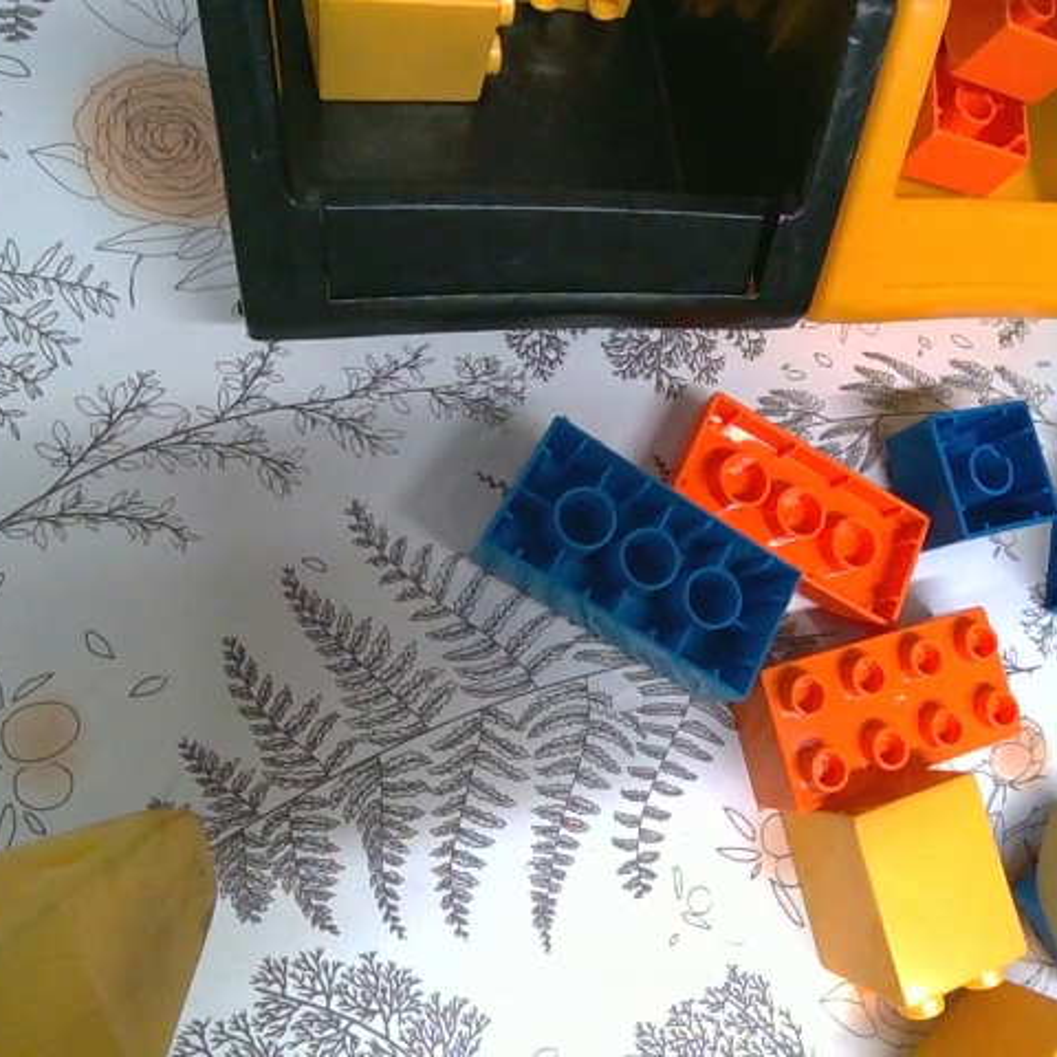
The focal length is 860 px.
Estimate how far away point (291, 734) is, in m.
0.173
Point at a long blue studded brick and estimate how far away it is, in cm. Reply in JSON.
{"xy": [644, 558], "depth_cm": 18.5}
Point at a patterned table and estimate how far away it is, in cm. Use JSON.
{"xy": [164, 597], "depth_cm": 17.1}
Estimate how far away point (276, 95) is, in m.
0.136
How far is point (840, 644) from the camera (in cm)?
19.8
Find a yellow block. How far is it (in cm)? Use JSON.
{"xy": [910, 892], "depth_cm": 17.2}
